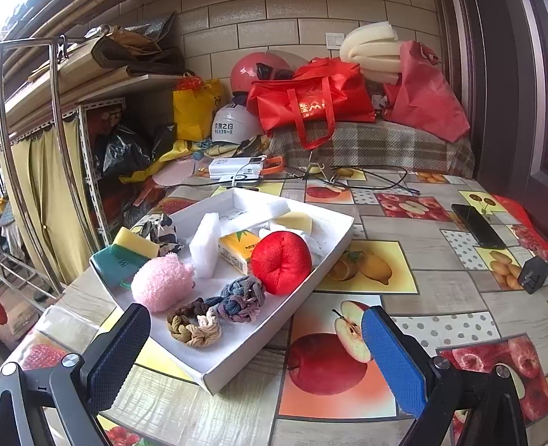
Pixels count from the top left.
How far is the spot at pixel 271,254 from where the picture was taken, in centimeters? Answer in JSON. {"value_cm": 26.1}
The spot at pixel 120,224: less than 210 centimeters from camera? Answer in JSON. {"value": true}
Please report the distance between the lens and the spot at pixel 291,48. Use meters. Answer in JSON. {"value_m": 0.931}
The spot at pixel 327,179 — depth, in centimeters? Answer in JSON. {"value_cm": 60.5}
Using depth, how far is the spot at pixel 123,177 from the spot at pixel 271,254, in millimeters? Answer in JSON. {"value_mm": 1058}
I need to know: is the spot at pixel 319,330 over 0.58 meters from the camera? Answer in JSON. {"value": false}
